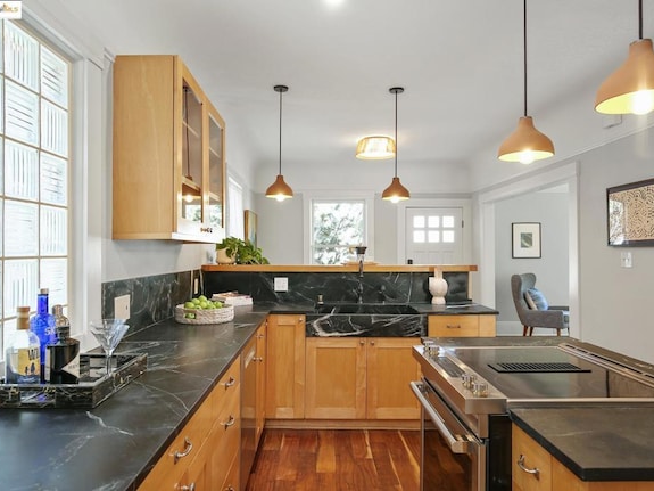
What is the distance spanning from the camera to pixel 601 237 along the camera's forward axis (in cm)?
354

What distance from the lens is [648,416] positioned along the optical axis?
1.08m

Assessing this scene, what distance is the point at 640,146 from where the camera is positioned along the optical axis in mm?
3122

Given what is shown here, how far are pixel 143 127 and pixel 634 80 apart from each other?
6.12 ft

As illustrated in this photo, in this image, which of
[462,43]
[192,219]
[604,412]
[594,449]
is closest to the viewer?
[594,449]

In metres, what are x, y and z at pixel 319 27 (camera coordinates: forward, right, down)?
(2.56, -0.05, -1.26)

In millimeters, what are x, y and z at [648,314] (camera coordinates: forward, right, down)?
(3021, 2215, 478)

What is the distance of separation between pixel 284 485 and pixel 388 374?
1.03 metres

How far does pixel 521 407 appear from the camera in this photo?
3.86 feet

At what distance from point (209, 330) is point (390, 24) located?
1.99 metres

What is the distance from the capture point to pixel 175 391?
4.35ft

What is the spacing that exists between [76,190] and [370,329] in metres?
2.01

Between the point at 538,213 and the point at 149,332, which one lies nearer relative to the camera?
the point at 149,332

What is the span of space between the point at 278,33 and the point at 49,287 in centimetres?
187

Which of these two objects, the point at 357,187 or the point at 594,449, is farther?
the point at 357,187

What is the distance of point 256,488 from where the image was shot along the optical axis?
2.37 meters

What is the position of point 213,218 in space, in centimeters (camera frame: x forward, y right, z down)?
(275, -71, -17)

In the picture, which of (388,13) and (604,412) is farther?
(388,13)

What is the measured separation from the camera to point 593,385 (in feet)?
4.32

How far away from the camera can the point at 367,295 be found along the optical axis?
11.8 feet

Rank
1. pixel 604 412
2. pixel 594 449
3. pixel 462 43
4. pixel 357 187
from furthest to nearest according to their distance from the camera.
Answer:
1. pixel 357 187
2. pixel 462 43
3. pixel 604 412
4. pixel 594 449

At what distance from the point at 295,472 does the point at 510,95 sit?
3.30 meters

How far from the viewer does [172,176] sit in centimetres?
197
